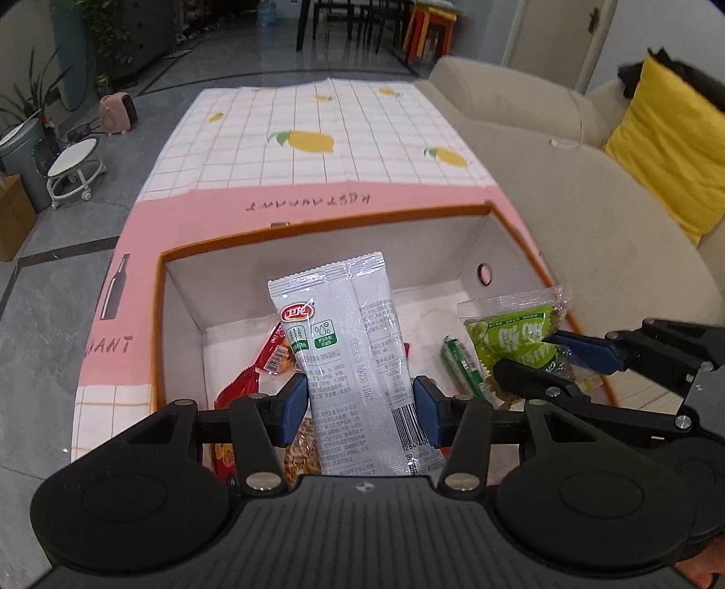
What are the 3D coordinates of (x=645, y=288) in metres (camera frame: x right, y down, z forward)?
(0.474, -0.026, 0.427)

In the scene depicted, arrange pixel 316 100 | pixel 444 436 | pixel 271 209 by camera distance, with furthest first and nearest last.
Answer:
pixel 316 100 → pixel 271 209 → pixel 444 436

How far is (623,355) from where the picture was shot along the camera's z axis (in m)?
0.129

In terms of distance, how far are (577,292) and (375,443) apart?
1.318ft

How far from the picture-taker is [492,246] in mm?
302

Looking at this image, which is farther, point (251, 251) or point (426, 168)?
point (426, 168)

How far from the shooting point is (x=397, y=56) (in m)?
2.344

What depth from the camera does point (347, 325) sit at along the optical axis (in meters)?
0.154

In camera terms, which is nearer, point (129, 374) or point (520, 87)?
point (129, 374)

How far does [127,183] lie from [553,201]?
1409mm

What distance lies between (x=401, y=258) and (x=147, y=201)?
0.385m

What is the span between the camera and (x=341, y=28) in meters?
3.012

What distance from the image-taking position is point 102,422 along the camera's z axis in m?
0.234

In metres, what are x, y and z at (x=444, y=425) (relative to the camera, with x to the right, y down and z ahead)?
(0.026, 0.040, 0.104)

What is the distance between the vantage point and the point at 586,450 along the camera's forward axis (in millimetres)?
61

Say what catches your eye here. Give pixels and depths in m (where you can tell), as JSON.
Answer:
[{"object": "small green stick packet", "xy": [462, 365], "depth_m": 0.293}, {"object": "green bag", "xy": [512, 335], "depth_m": 0.158}, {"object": "small white stool", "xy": [75, 170]}, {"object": "beige sofa", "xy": [567, 190], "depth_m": 0.545}, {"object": "long white snack packet", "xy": [349, 345], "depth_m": 0.152}, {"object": "yellow cushion", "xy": [671, 154]}]

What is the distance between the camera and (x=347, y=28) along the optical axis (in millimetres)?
2681

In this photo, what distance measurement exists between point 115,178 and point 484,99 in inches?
54.25
